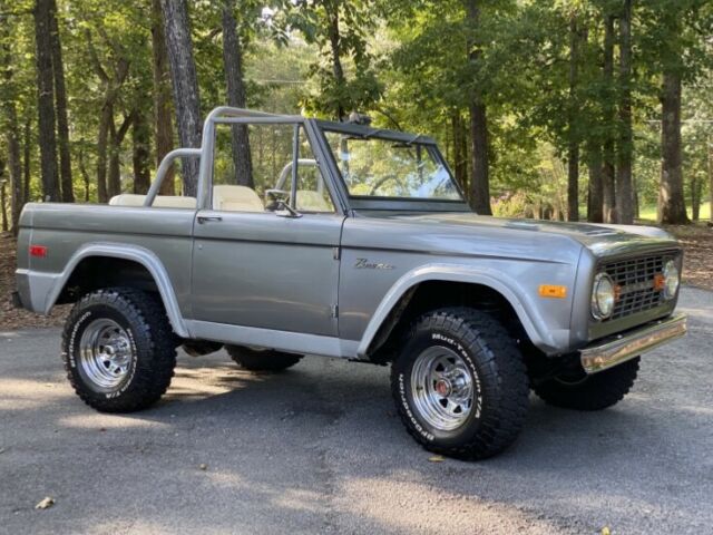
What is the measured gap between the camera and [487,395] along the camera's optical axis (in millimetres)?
3676

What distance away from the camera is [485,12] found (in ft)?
60.9

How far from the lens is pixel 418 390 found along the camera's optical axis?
13.2 feet

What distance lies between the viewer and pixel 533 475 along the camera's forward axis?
146 inches

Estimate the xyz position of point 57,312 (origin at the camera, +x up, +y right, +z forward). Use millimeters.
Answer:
(-615, -4077, 9344)

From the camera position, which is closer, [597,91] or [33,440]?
[33,440]

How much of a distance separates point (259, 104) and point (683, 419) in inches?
684

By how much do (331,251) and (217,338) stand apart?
1.08 m

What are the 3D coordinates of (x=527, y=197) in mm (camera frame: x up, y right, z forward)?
(3615, 8878, 35594)

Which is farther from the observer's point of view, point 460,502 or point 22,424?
point 22,424

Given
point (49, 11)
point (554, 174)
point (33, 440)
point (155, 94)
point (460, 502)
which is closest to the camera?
point (460, 502)

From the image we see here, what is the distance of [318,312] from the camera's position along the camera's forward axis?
13.8ft

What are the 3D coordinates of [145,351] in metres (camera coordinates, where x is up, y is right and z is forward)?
(-0.58, -1.45, 4.70)

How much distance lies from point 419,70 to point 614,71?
16.3 ft

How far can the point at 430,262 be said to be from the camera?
3844 millimetres

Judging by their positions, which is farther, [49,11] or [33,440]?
[49,11]

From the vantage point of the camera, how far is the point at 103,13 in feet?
55.5

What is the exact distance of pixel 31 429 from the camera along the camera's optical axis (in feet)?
14.6

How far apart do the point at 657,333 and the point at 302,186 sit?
2.32 metres

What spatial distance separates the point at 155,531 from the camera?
304 centimetres

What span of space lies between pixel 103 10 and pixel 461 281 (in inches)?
630

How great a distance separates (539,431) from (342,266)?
171 cm

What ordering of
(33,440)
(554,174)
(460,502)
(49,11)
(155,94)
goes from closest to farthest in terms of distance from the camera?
(460,502) < (33,440) < (49,11) < (155,94) < (554,174)
